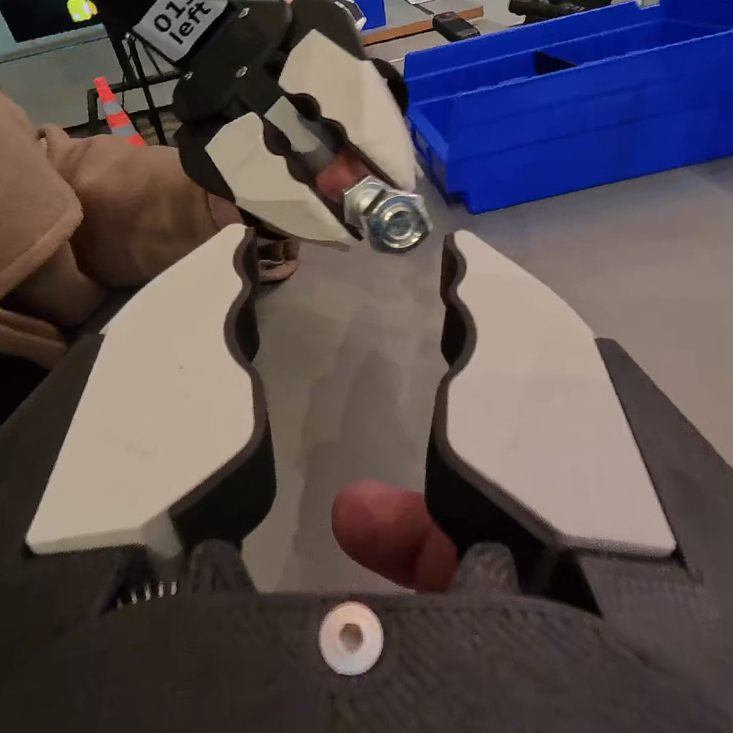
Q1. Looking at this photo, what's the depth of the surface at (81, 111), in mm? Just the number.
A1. 4301

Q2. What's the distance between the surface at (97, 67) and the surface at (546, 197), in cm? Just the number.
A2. 498.1

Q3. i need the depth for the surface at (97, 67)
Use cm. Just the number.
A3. 403.6

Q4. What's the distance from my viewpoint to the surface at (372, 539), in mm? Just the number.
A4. 141

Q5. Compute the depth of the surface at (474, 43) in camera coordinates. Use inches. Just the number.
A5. 19.9

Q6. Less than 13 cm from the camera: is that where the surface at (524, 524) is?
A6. Yes

